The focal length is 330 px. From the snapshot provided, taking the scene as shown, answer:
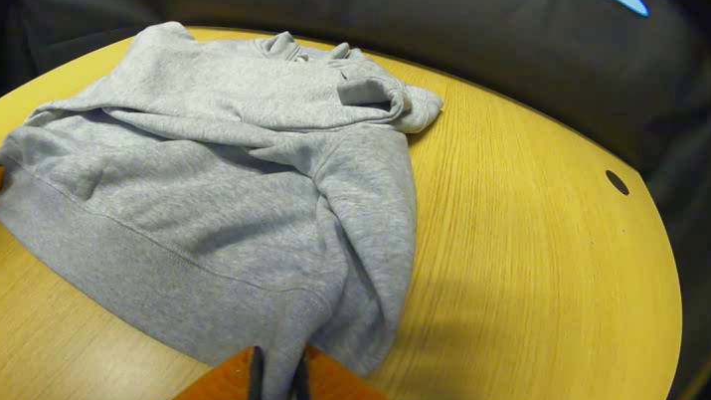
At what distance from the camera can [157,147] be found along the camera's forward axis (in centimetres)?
20.1

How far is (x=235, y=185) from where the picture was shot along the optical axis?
7.89 inches

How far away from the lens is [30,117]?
0.206 m

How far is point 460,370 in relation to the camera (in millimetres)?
150

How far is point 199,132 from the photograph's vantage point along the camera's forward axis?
0.218 metres

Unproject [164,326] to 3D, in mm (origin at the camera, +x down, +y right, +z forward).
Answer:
(75, -96, 131)

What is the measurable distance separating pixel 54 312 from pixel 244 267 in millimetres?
126

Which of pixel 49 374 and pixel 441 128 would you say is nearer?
pixel 49 374

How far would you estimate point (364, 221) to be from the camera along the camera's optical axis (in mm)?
182

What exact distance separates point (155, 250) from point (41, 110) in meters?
0.285

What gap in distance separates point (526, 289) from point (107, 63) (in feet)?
2.263

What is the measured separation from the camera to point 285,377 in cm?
10.7

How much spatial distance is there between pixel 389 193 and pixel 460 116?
0.265 metres

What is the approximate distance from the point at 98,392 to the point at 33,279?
10.2cm

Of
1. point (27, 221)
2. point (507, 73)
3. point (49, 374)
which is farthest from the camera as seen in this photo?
point (507, 73)

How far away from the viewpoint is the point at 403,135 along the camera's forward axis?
0.274m

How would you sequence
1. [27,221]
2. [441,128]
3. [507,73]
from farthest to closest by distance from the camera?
[507,73] → [441,128] → [27,221]

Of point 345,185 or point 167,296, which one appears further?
point 345,185

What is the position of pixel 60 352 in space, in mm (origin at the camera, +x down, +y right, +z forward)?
(95, -154, 97)

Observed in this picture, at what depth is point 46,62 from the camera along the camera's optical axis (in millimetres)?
515

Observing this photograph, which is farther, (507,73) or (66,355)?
(507,73)

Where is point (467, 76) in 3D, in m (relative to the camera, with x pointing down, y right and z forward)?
(-0.258, 0.222, 0.533)

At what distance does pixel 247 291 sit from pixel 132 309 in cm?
6.7
